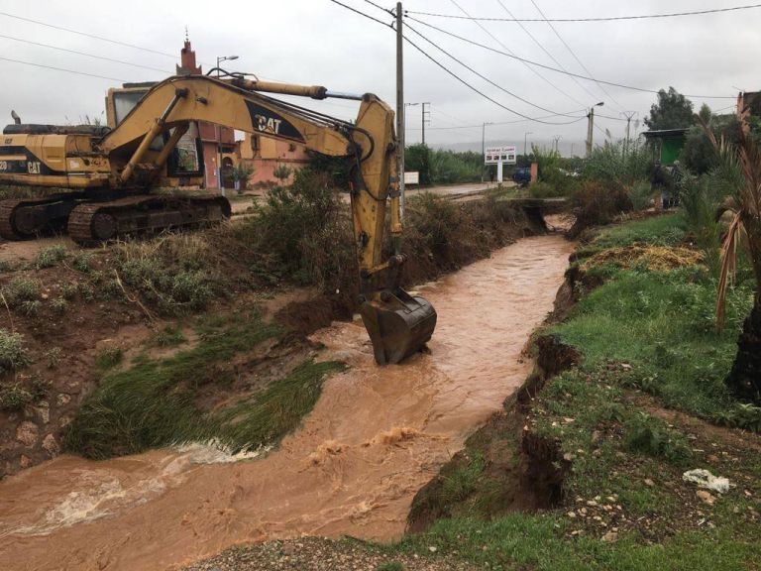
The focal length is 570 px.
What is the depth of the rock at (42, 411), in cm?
677.0
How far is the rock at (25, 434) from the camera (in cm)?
654.7
